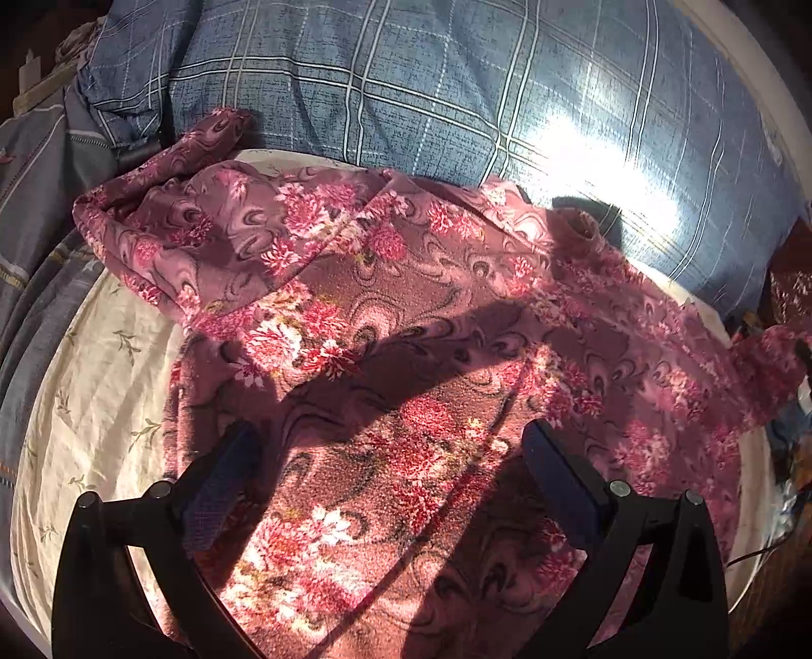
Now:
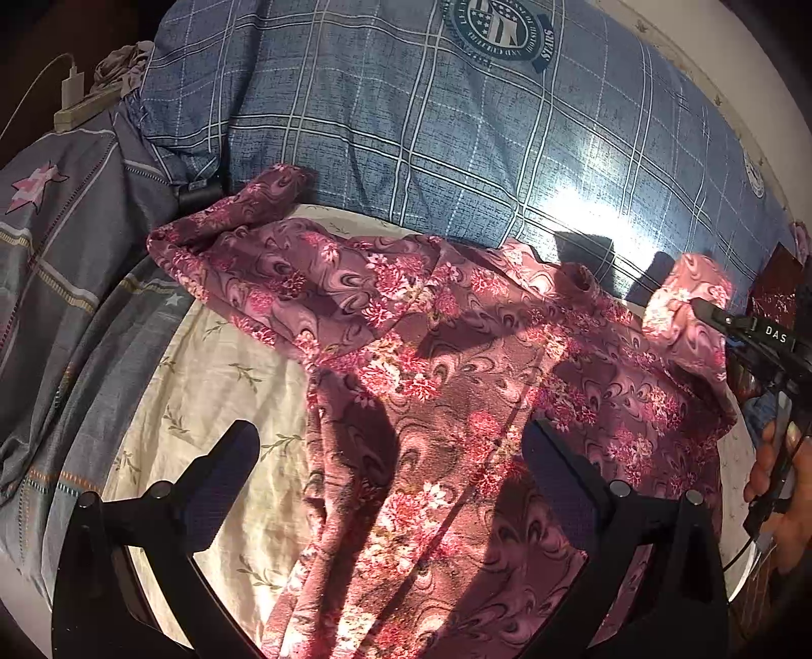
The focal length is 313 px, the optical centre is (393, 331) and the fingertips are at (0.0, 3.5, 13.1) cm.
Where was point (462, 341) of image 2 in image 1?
[406, 294]
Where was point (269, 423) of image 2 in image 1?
[140, 403]
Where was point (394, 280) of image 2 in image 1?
[309, 213]
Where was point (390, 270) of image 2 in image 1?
[305, 201]
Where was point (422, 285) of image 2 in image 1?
[349, 218]
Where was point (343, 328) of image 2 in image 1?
[227, 278]
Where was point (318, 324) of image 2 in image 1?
[197, 275]
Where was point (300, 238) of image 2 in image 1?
[215, 178]
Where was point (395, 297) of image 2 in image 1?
[307, 235]
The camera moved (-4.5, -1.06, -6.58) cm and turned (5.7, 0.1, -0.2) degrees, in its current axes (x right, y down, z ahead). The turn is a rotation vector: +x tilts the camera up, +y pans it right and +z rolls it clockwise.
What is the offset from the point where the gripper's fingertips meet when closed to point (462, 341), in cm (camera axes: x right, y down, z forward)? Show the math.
Same point in image 1: (406, 294)
Lens distortion: small
Without the rotation = (406, 294) rotated by (-5.7, -0.1, 0.2) degrees = (405, 325)
Parallax in x = 405 - 462 = -57 px
Pixels from centre = 405 - 393 = 12 px
Depth = (focal length * move right - pixels from centre * move ahead) / parallax = (313 * (-4.5) - 12 * (-6.58)) / (-57) = (-1408.5 - (-78.96)) / (-57) = -1329.54 / (-57) = 23.3 cm
Right of the camera = (x - centre x) * depth / focal length = (462 - 393) * 23.3 / 313 = 5.1 cm
Down from the camera = (y - centre y) * depth / focal length = (341 - 331) * 23.3 / 313 = 0.7 cm
Offset = (right, down, depth) - fingertips = (5.1, 0.7, 23.3) - (0.0, 3.5, 13.1) = (5.1, -2.8, 10.2) cm
Is that point where the fingertips would close? no
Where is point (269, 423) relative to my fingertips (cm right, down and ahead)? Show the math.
Same point in image 1: (140, 403)
Lens distortion: too large to triangulate
Depth by eye ~ 17.2 cm
Right of the camera ~ -7.5 cm
Down from the camera ~ 5.5 cm
Offset = (right, down, depth) - fingertips = (-7.5, 5.5, 17.2) - (0.0, 3.5, 13.1) = (-7.5, 2.0, 4.1) cm
Is that point where the fingertips would close? no
